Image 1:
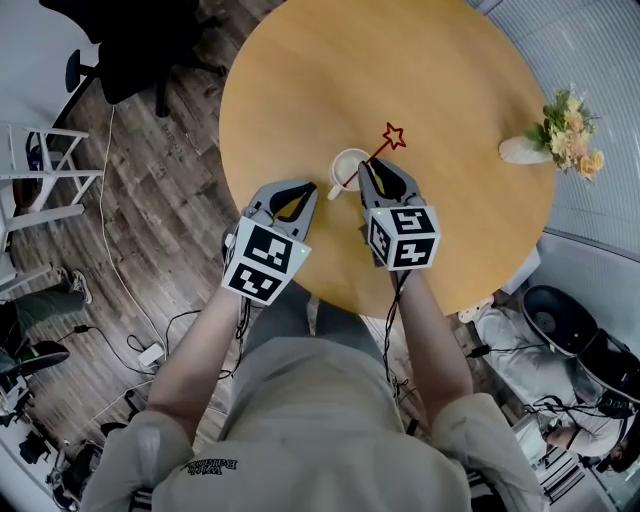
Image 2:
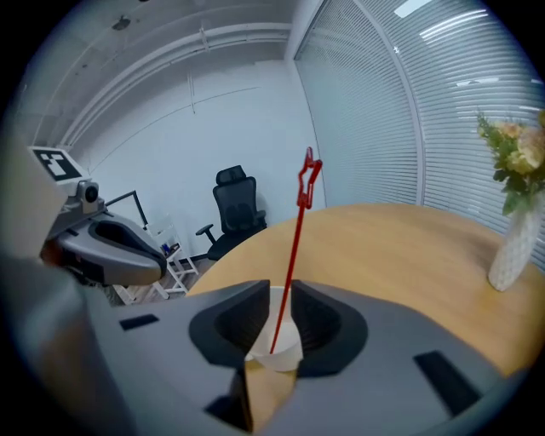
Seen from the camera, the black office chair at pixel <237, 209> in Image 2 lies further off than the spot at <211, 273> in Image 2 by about 1.07 m.
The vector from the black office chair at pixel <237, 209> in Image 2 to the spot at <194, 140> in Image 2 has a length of 1.08 m.
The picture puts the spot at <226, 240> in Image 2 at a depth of 1.25 m.
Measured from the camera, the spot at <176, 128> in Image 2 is 1.25 m away.
